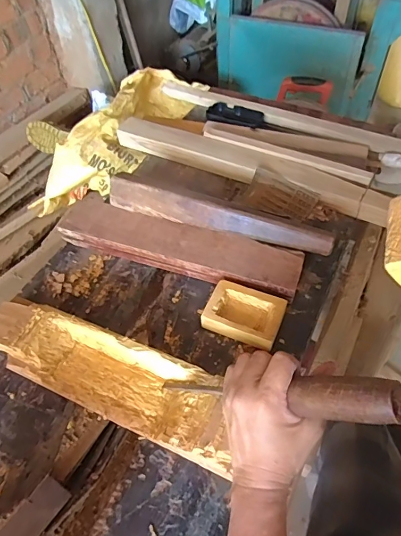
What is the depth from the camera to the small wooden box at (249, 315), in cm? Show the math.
Edges: (207, 302), (279, 326)
Actual span across the line of sight ≈ 9.8 cm
Span in the image = √((279 - 207)² + (326 - 302)²) = 76 px
Focal length ≈ 400 px
Distance = focal length · actual span / span in the image = 400 · 9.8 / 76 = 51.6 cm
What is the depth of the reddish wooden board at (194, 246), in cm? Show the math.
Edges: (65, 214), (298, 281)
Actual span across the line of sight ≈ 35.2 cm
Span in the image = √((298 - 65)² + (281 - 214)²) = 242 px
Distance = focal length · actual span / span in the image = 400 · 35.2 / 242 = 58.2 cm
